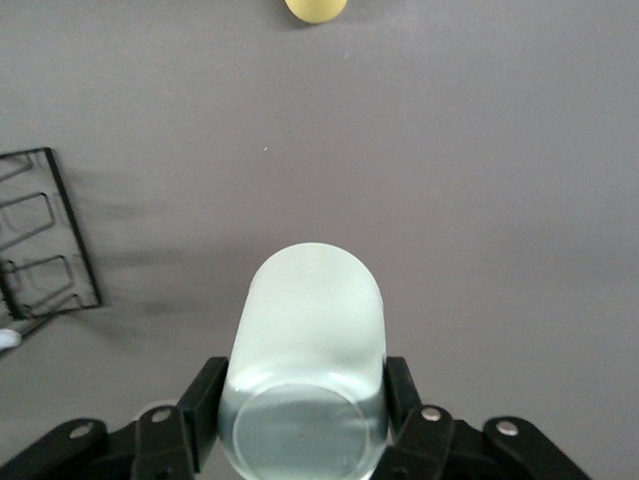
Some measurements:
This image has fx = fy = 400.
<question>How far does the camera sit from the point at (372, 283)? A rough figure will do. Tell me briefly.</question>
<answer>The estimated depth of the point at (372, 283) from the camera is 18 centimeters.</answer>
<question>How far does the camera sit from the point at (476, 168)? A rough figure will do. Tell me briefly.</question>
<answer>The estimated depth of the point at (476, 168) from the camera is 51 centimeters.</answer>
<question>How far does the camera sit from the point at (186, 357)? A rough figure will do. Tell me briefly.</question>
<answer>The estimated depth of the point at (186, 357) from the camera is 60 centimeters.</answer>
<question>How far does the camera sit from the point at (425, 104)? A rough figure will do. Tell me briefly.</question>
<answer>The estimated depth of the point at (425, 104) from the camera is 49 centimeters.</answer>
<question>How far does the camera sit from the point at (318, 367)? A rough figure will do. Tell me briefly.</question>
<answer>The estimated depth of the point at (318, 367) from the camera is 12 centimeters.</answer>
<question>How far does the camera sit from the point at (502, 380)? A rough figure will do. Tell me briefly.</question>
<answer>The estimated depth of the point at (502, 380) from the camera is 61 centimeters.</answer>
